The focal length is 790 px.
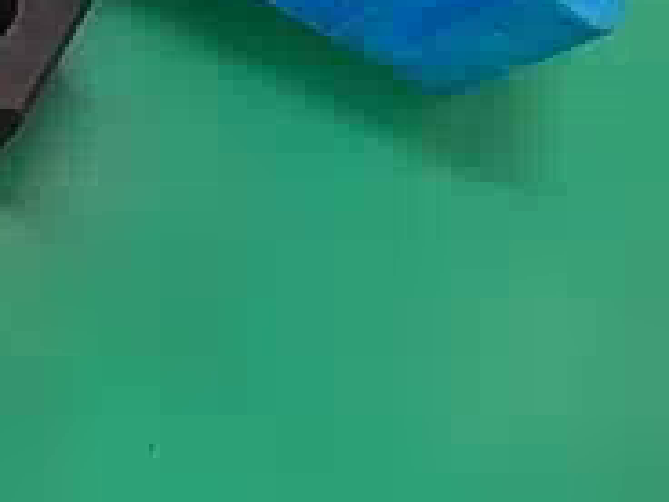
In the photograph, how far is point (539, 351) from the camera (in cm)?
42.2

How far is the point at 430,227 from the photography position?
0.390m

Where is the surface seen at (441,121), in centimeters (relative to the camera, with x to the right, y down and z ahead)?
(5.4, -6.7, 40.4)

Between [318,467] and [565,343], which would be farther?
[565,343]

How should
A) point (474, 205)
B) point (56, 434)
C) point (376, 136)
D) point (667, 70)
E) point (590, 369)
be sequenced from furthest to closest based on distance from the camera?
point (667, 70)
point (590, 369)
point (474, 205)
point (376, 136)
point (56, 434)

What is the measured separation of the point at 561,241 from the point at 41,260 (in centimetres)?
28.3

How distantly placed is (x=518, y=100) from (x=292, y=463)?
236mm

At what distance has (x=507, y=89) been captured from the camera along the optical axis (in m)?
0.436

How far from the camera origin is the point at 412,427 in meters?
0.369

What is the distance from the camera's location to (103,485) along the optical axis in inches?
11.23

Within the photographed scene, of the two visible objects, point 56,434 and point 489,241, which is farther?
point 489,241

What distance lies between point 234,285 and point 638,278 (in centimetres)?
26.8

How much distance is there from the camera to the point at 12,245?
277mm

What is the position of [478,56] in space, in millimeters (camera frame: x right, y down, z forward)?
(63, -87, 348)

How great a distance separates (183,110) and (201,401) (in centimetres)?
11.9

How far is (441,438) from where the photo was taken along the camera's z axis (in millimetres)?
377

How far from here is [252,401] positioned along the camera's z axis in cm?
32.3
